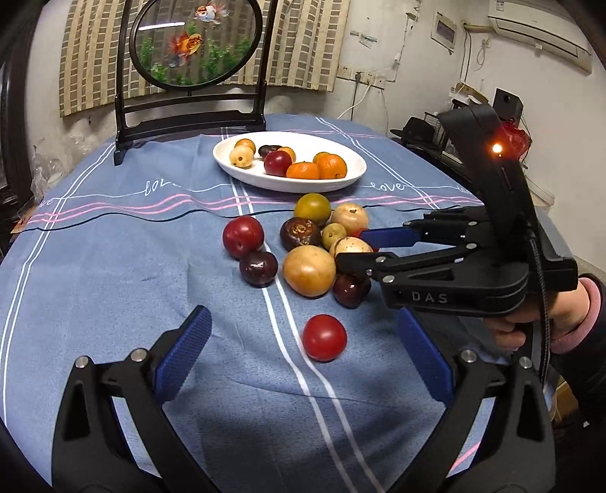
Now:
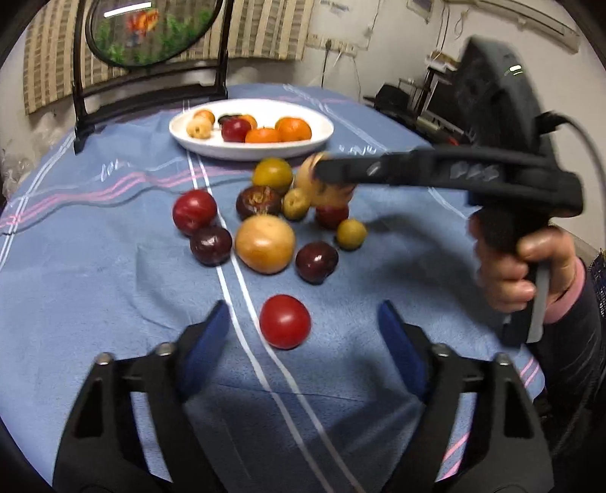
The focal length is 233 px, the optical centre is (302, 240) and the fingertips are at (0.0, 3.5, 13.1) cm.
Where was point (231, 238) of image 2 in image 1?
[277, 263]
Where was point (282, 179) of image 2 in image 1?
[321, 213]
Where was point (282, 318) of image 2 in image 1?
[322, 335]
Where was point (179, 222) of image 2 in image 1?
[229, 245]
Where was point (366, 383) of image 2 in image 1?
[392, 392]
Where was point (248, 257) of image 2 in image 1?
[293, 281]
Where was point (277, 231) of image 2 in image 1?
[322, 261]
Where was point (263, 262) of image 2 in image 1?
[307, 286]
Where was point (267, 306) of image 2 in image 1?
[309, 325]
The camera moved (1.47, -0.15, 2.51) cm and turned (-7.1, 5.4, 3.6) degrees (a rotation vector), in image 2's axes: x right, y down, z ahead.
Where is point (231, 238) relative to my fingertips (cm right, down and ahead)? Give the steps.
In image 1: (277, 263)
Lens distortion: too large to triangulate
Estimated depth ≈ 17.1 cm
Right of the camera ≈ -5.4 cm
Down from the camera ≈ -0.1 cm
Offset = (right, down, depth) − fingertips = (-5.4, -0.1, 17.1) − (0.0, 3.5, 13.1) = (-5.4, -3.6, 4.0) cm
Between the fingers? no
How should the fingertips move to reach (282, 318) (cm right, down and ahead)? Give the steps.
In image 1: (322, 335)
Lens distortion: too large to triangulate
Estimated depth ≈ 12.3 cm
Right of the camera ≈ -1.1 cm
Down from the camera ≈ 4.3 cm
Offset = (right, down, depth) − fingertips = (-1.1, 4.3, 12.3) − (0.0, 3.5, 13.1) = (-1.1, 0.8, -0.8) cm
Between the fingers? yes
